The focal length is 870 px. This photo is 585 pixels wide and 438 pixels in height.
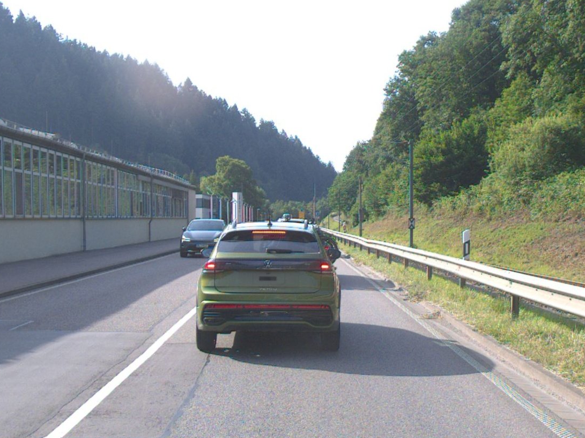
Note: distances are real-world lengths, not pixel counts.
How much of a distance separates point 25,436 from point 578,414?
4320mm

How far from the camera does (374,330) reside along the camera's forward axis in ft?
40.5

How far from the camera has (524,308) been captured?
12.6 meters

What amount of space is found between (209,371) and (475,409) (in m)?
3.02

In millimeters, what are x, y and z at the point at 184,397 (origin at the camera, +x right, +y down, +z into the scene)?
(-934, 1478, 7511)

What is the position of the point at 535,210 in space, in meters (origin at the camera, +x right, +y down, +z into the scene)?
(14.33, -0.49, 50.71)

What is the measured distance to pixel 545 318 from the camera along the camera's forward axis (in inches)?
457

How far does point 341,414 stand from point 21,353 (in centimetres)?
442

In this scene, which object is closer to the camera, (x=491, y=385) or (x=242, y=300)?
(x=491, y=385)

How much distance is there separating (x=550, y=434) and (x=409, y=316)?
25.7 ft

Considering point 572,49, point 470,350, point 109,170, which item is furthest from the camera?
point 572,49

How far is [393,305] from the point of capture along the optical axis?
16.2 meters

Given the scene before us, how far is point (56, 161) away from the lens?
33.0 metres

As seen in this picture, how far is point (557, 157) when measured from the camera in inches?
2171

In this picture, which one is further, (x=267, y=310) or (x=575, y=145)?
(x=575, y=145)

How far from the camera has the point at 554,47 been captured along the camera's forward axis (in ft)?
249

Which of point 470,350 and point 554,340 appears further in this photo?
point 470,350

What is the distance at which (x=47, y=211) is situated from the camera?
31.8 meters

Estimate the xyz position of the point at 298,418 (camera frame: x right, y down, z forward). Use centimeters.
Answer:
(5, 151, 684)

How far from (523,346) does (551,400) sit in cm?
234

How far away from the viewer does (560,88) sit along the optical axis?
72.6m

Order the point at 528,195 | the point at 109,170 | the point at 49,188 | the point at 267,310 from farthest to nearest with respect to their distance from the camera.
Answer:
the point at 528,195
the point at 109,170
the point at 49,188
the point at 267,310

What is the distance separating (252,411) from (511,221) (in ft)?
163
